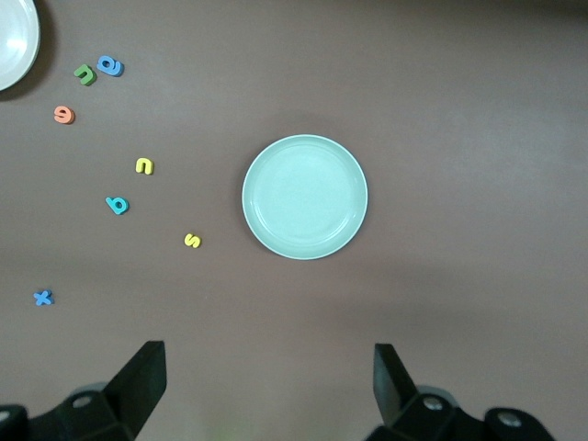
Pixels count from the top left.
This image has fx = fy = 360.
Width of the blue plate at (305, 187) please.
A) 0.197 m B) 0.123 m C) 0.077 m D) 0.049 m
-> A
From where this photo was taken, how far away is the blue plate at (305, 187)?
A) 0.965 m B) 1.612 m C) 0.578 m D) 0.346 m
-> C
